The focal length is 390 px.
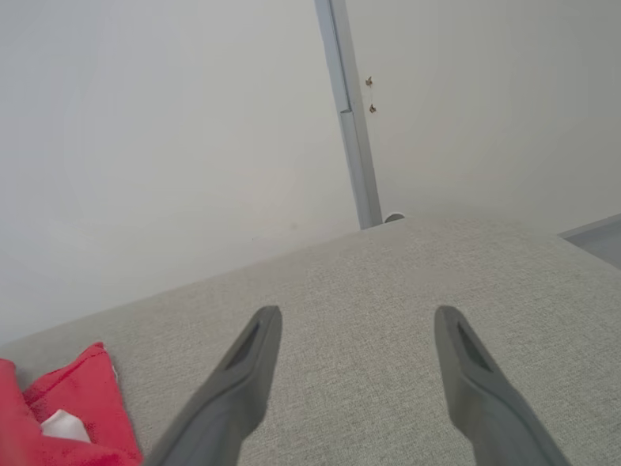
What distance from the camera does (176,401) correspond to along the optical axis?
241 millimetres

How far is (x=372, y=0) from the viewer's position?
1.859 feet

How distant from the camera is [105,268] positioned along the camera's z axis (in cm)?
56.1

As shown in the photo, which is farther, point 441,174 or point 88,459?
point 441,174

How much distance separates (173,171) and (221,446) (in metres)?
0.505

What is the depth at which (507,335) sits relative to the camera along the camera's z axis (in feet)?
0.741

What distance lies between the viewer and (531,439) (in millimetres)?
61

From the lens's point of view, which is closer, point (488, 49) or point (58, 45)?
point (58, 45)

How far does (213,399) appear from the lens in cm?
7.7

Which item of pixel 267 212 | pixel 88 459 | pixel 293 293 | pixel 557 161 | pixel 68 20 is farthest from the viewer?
pixel 557 161

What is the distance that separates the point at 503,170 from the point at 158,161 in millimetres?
565

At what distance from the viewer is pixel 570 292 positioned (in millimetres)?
252

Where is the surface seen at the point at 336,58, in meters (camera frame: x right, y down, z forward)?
(0.039, -0.240, 0.568)

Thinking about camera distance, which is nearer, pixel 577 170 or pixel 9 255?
pixel 9 255

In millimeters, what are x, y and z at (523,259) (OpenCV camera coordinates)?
(176, 21, 304)

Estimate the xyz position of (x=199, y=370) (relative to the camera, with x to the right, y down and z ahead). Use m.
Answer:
(-0.074, 0.092, 0.262)

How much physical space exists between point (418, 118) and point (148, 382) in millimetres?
544

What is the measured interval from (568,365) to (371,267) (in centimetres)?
17.5

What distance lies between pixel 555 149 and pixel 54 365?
803 mm

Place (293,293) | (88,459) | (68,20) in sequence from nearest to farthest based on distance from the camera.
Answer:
(88,459)
(293,293)
(68,20)

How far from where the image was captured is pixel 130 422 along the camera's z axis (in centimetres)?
23.5

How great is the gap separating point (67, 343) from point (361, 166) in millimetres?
457

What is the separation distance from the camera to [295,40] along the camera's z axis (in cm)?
51.5
